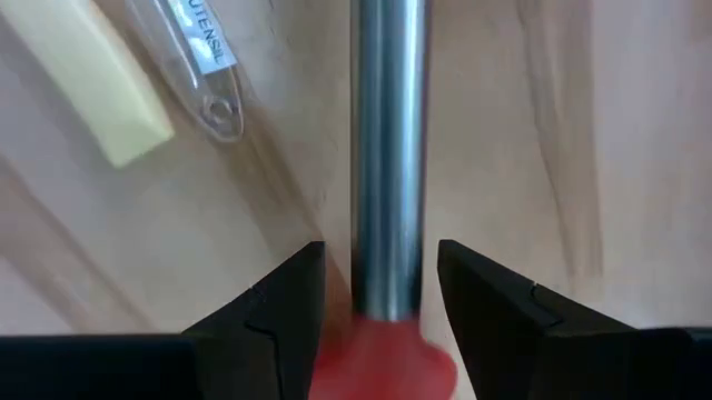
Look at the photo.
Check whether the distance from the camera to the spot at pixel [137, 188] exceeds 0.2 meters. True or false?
false
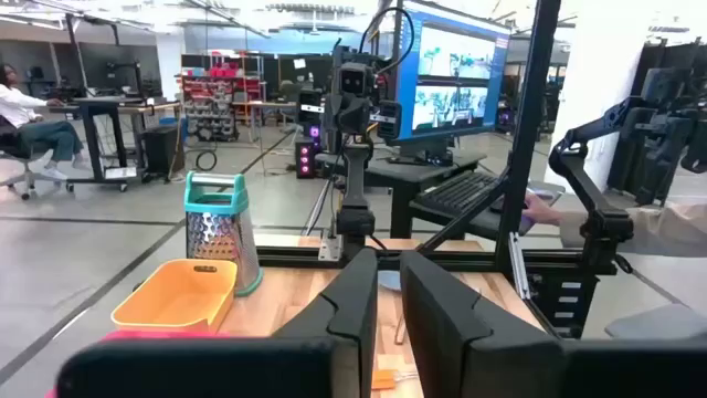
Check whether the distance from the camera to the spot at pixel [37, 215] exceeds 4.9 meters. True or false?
false
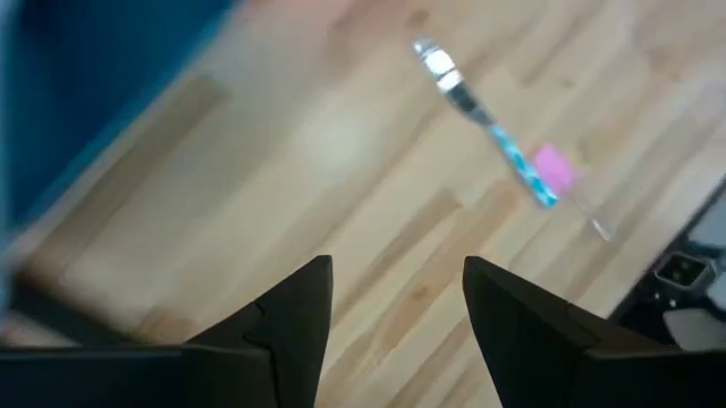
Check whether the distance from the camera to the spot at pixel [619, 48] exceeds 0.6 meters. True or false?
false
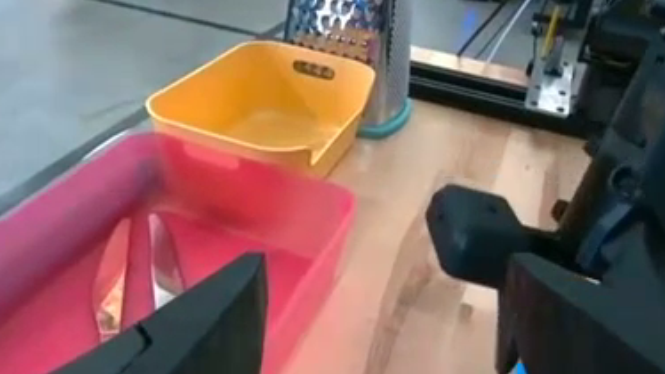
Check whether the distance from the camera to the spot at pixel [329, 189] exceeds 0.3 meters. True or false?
true
